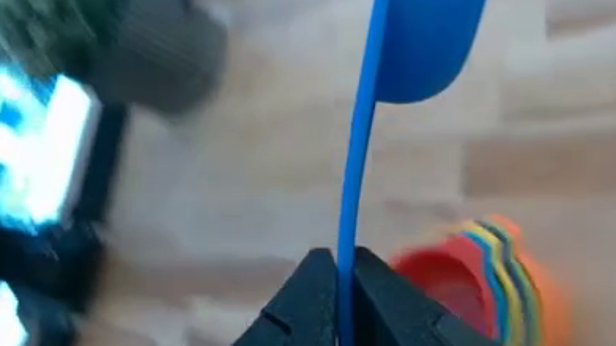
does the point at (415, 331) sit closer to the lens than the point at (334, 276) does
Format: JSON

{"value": true}

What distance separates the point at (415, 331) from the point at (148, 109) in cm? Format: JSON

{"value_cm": 51.3}

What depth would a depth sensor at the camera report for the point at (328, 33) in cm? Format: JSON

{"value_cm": 43.1}

